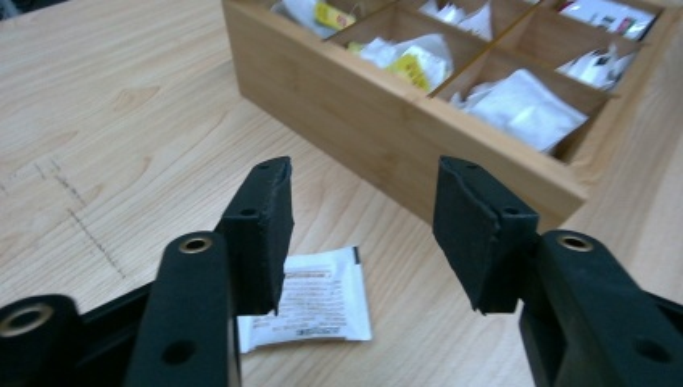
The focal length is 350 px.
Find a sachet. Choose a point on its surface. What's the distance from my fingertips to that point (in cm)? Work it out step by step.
Where the fingertips would meet: pixel (357, 178), depth ≈ 10.8 cm
Sachet: pixel (311, 300), depth ≈ 17.5 cm
Ahead = object depth - fingertip depth = 17.5 - 10.8 = 6.7 cm
Right of the fingertips ≈ -2.0 cm
Down from the fingertips ≈ 5.8 cm
Total distance = √(ahead² + right² + down²) = √(6.7² + (-2.0)² + 5.8²) = 9.1 cm
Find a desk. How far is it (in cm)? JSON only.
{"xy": [121, 121], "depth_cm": 25.2}
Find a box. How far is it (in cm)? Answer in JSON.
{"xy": [379, 121], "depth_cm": 18.9}
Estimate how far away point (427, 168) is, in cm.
18.5
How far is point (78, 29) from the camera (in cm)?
31.8
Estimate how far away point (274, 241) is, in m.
0.086
